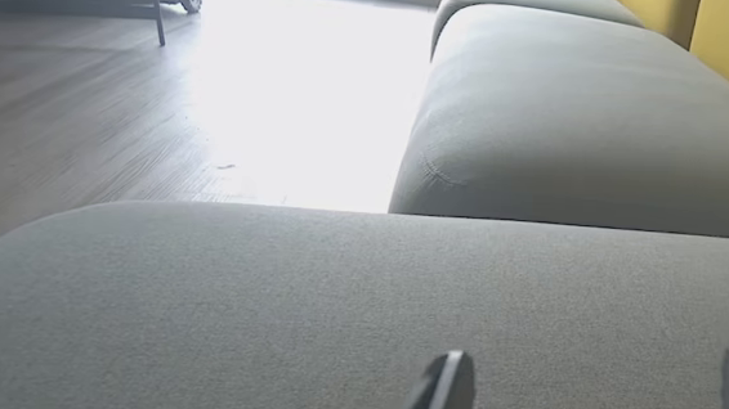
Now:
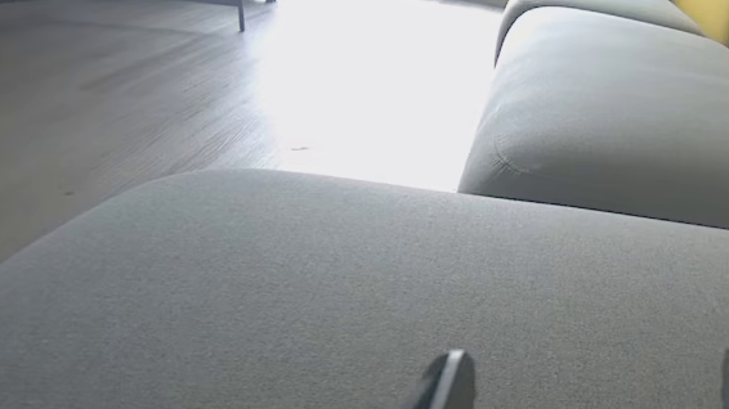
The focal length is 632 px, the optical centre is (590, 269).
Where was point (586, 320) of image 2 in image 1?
[519, 358]
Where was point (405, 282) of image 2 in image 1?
[308, 328]
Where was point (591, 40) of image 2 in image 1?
[527, 37]
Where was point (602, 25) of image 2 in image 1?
[537, 21]
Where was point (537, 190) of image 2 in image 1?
[471, 203]
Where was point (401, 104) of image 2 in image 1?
[335, 114]
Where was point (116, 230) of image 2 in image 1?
out of view
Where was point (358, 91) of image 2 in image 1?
[289, 103]
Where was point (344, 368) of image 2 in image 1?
out of view
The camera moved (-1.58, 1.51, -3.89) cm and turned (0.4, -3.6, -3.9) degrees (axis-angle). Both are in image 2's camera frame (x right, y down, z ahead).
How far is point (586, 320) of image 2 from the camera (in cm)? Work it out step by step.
Same point in image 1: (519, 358)
Lens distortion: small
With the camera's turn undone = (519, 358) rotated by (-0.4, 3.6, 3.9) degrees = (553, 358)
Shift in y = 358 - 320 = 38 px
Pixels from centre = 358 - 269 = 89 px
Depth = (focal length · move down - pixels from centre · move ahead) / shift = (632 · 1.51 - 89 · (-3.89)) / 38 = (954.32 - (-346.21)) / 38 = 1300.53 / 38 = 34.2 cm
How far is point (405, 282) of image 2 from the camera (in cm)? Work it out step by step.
Same point in image 1: (308, 328)
Lens distortion: small
With the camera's turn undone = (308, 328) rotated by (-0.4, 3.6, 3.9) degrees = (351, 313)
Shift in x = 351 - 405 = -54 px
Pixels from centre = 351 - 590 = -239 px
Depth = (focal length · move right - pixels from centre · move ahead) / shift = (632 · (-1.58) - (-239) · (-3.89)) / (-54) = (-998.56 - 929.71) / (-54) = -1928.27 / (-54) = 35.7 cm
